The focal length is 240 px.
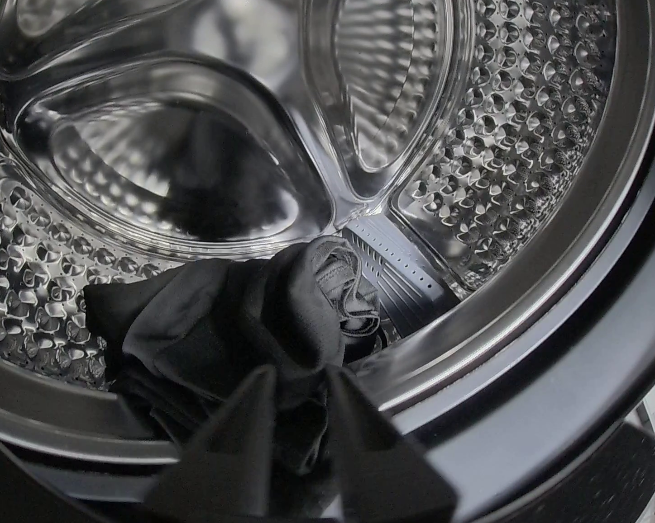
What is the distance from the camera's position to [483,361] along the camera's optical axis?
10.8 cm

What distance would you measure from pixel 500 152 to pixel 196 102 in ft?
1.017

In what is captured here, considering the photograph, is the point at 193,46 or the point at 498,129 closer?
the point at 193,46

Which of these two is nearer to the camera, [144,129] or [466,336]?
[466,336]

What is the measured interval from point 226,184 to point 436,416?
255mm

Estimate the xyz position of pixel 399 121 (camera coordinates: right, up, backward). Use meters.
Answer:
(0.094, 0.174, -0.262)

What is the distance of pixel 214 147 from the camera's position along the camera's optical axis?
188 mm

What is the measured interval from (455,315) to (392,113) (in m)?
0.239

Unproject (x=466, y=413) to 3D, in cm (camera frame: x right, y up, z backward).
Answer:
(7.1, -7.7, -10.0)

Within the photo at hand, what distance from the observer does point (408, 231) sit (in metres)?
0.290

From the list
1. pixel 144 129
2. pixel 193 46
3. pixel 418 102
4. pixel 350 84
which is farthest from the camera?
pixel 418 102

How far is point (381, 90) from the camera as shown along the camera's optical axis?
21.9cm

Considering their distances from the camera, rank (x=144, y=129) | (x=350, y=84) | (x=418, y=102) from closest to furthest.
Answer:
(x=144, y=129), (x=350, y=84), (x=418, y=102)

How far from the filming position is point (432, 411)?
10.2 centimetres

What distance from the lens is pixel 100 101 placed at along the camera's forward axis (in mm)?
111

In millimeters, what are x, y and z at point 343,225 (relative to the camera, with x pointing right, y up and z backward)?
(22, 47, -308)

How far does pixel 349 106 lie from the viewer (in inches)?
8.29

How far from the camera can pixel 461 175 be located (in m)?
0.254

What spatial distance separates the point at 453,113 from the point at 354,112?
0.134 m

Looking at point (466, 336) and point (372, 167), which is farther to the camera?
point (372, 167)

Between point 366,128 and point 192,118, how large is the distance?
187 mm

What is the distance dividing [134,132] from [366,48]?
0.748ft

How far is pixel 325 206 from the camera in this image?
289mm
